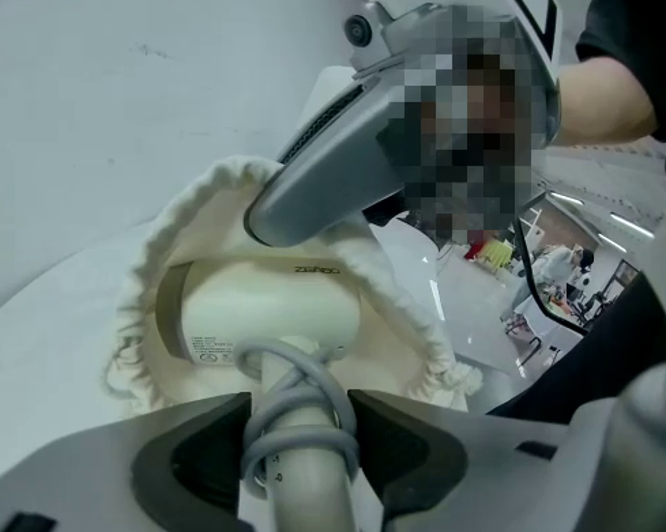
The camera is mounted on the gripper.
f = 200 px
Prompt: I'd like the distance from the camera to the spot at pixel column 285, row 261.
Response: Approx. 4.4 inches

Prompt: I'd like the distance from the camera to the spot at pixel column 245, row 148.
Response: Approx. 20.4 inches

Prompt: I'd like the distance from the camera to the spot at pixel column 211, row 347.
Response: Approx. 3.6 inches

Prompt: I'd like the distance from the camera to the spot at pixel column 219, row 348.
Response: Approx. 3.6 inches

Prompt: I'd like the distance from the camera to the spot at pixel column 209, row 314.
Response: Approx. 3.5 inches

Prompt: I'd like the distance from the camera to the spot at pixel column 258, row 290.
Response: Approx. 3.9 inches

